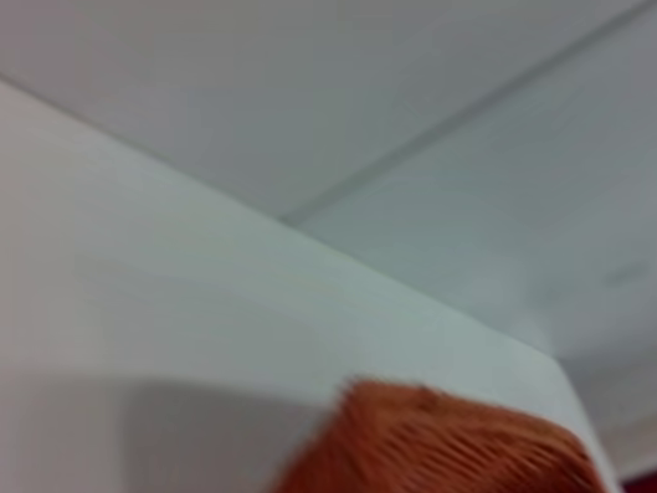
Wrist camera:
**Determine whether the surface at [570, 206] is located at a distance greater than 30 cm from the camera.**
yes

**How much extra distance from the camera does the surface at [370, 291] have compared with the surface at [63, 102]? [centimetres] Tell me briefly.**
21 cm, approximately.

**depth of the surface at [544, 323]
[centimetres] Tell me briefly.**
Around 76 cm.

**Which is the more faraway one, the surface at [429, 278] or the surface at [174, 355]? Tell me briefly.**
The surface at [429, 278] is further.

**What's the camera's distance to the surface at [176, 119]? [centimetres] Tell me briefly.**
About 38 cm.

